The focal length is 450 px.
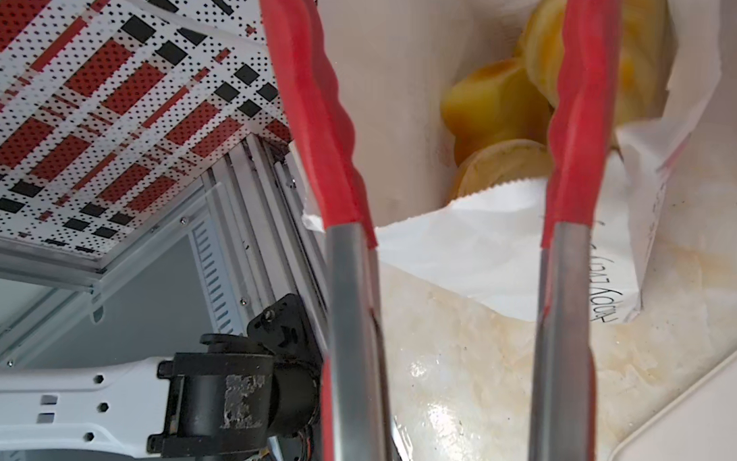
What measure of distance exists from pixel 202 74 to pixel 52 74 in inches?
4.89

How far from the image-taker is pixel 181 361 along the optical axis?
1.135 feet

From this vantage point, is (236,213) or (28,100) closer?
(28,100)

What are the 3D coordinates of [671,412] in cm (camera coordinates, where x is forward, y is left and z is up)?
(29.5, -22.5, -12.6)

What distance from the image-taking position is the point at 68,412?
12.83 inches

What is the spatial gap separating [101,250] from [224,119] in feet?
0.847

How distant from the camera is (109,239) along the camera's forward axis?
677 millimetres

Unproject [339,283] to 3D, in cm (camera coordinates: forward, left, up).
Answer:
(8.1, 0.4, -0.9)

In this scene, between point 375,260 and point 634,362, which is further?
point 634,362

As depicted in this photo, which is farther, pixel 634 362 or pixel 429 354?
pixel 429 354

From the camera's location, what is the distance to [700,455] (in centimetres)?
27.9

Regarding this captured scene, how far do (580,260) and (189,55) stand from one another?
521 millimetres

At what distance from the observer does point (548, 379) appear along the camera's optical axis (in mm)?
69

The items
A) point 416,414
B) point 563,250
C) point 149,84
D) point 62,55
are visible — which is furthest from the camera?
point 149,84

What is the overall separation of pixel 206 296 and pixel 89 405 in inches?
9.82

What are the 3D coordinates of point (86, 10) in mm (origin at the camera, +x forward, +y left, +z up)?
(458, 236, 175)

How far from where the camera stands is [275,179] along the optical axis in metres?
0.588

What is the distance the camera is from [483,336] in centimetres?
39.2

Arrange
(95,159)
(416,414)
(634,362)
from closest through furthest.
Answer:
(634,362) < (416,414) < (95,159)

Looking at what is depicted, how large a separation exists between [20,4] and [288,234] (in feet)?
0.903

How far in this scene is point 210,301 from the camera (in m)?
0.571

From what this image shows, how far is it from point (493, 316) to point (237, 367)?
211mm

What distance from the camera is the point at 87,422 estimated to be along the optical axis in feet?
1.071
